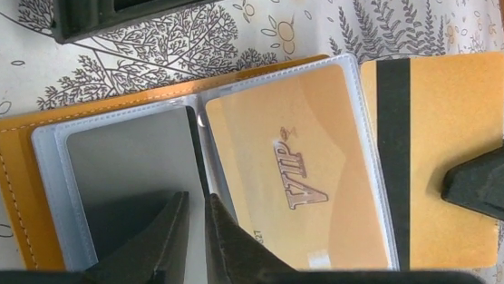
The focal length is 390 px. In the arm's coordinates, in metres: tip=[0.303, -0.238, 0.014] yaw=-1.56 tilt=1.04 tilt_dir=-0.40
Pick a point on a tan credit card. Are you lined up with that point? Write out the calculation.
Tan credit card: pixel (284, 129)
Going straight down, the gripper lands at: (187, 199)
Offset right in the image ~ 0.038 m
Offset up in the image ~ 0.029 m
Image right, in the arm's axes = (cos(yaw), sin(yaw)) = (cos(-1.56), sin(-1.56)) = (0.011, -1.000)
Image up, in the arm's axes = (-sin(yaw), cos(yaw)) = (1.000, 0.011)
Move = offset right * image right + offset up * image up = 0.038 * (0.011, -1.000) + 0.029 * (1.000, 0.011) = (0.029, -0.038) m
Target = tip + move = (0.303, -0.238) + (0.029, -0.038) = (0.332, -0.276) m
Distance to move = sqrt(0.029**2 + (-0.038)**2) = 0.048 m
Lined up (within 0.02 m)? 0.048 >= 0.02, so no
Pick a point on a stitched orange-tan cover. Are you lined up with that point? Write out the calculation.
Stitched orange-tan cover: pixel (9, 132)
Going straight down, the gripper lands at: (187, 199)
Offset right in the image ~ -0.065 m
Offset up in the image ~ 0.024 m
Image right, in the arm's axes = (cos(yaw), sin(yaw)) = (cos(-1.56), sin(-1.56)) = (0.011, -1.000)
Image up, in the arm's axes = (-sin(yaw), cos(yaw)) = (1.000, 0.011)
Move = offset right * image right + offset up * image up = -0.065 * (0.011, -1.000) + 0.024 * (1.000, 0.011) = (0.023, 0.065) m
Target = tip + move = (0.303, -0.238) + (0.023, 0.065) = (0.326, -0.173) m
Distance to move = sqrt(0.023**2 + 0.065**2) = 0.069 m
Lined up (within 0.02 m)? 0.069 >= 0.02, so no
